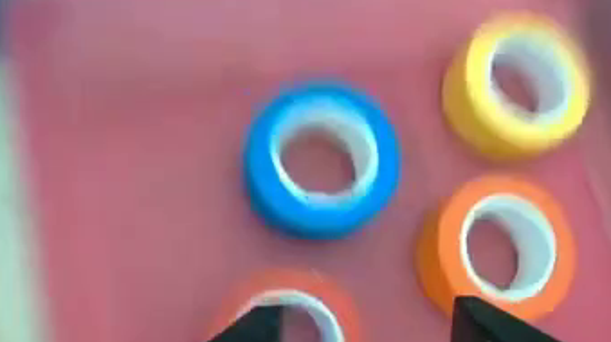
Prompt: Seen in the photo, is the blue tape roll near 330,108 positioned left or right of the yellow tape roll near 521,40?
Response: left

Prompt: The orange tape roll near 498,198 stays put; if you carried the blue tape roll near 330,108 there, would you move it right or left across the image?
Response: right

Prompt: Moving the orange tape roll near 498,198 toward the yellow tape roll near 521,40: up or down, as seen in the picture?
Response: up

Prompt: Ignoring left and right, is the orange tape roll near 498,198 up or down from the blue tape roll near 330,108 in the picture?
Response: down

